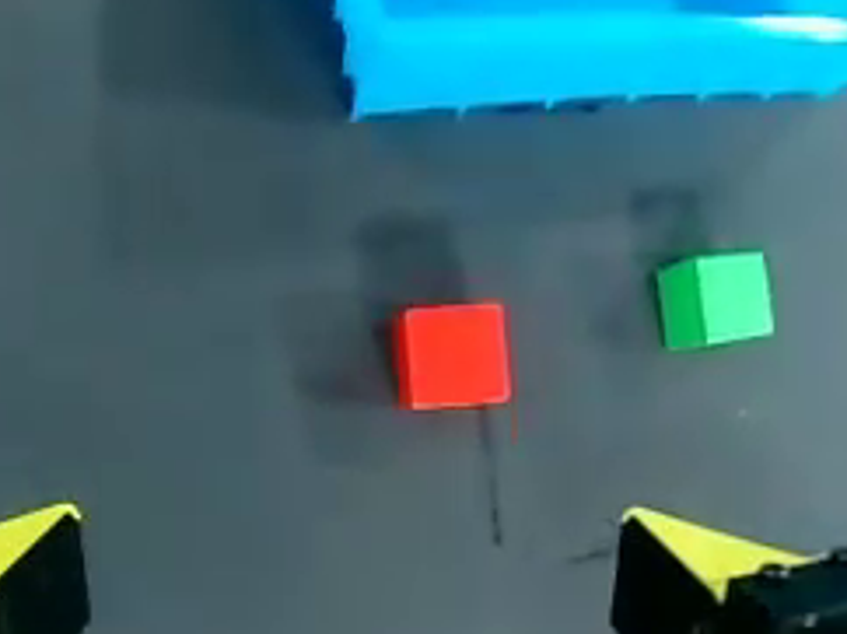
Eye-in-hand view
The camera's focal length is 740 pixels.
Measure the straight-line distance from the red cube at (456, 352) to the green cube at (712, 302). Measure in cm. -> 8.9 cm.
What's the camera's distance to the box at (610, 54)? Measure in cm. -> 20.7 cm.
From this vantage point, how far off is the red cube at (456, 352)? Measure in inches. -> 8.4 in.
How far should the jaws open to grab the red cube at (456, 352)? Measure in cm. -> 3.4 cm.
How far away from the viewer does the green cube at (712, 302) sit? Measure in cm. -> 22.2 cm.
